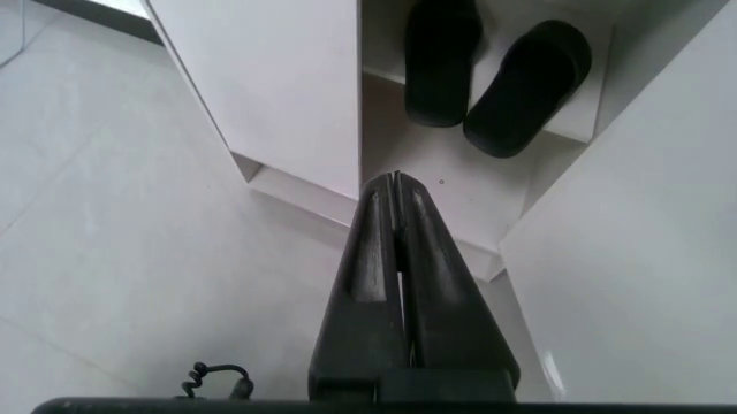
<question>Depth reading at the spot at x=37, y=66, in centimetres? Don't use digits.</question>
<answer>One hundred one centimetres</answer>
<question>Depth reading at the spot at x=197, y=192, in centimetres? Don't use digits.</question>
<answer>Eighty-two centimetres</answer>
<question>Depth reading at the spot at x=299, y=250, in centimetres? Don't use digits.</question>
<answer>Seventy-four centimetres</answer>
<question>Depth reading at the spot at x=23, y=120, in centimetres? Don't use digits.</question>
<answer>Ninety-five centimetres</answer>
